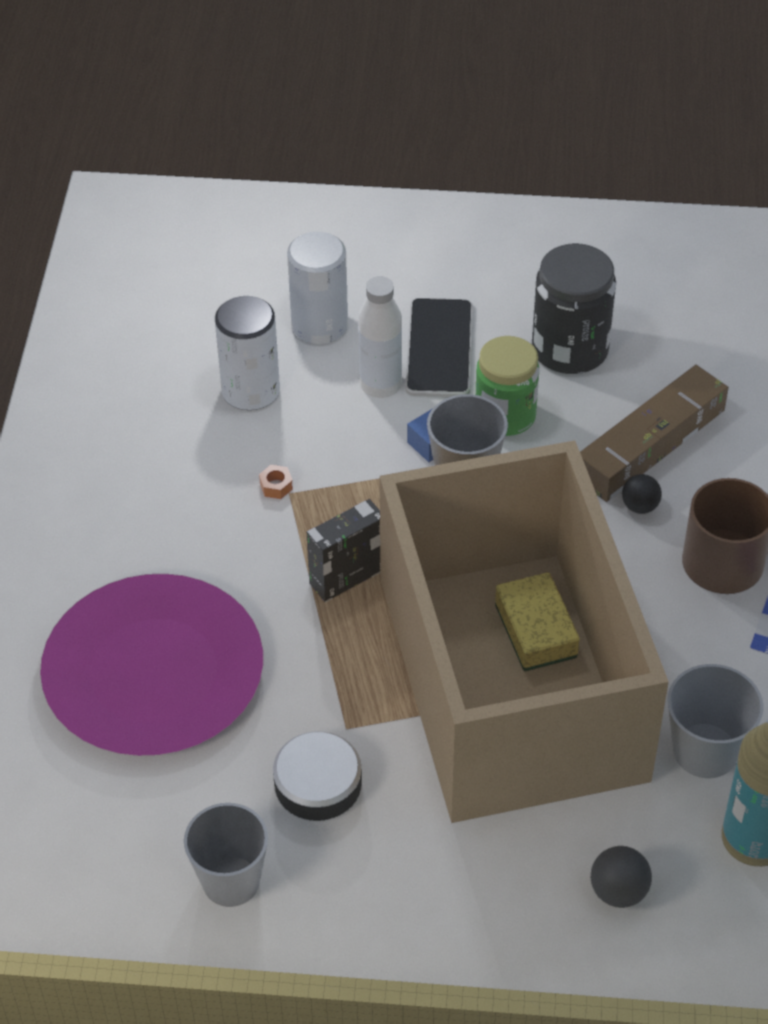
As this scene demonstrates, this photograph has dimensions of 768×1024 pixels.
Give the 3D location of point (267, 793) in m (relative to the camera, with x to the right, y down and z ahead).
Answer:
(-0.113, 0.272, 2.013)

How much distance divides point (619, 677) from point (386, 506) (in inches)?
11.04

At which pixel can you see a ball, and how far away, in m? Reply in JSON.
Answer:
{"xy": [621, 876], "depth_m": 1.893}

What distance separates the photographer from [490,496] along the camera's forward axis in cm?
208.9

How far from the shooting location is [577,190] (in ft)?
11.517

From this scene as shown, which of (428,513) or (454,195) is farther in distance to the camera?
(454,195)

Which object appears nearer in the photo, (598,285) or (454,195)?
(598,285)

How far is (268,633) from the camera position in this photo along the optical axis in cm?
213.5

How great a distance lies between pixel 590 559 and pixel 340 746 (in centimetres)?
30.6

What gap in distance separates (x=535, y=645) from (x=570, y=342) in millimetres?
405

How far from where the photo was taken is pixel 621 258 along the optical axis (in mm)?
2483

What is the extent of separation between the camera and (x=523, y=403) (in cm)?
226.2

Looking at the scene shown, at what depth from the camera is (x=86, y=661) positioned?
2.107m

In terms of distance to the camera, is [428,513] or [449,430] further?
[449,430]

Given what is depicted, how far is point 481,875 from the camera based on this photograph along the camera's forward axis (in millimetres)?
1955

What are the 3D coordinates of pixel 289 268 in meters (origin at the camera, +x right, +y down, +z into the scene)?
(-0.106, -0.272, 2.325)

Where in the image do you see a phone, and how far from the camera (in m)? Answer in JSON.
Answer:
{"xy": [439, 347], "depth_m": 2.380}

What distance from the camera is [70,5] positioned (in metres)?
3.842

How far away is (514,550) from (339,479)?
22.2 cm
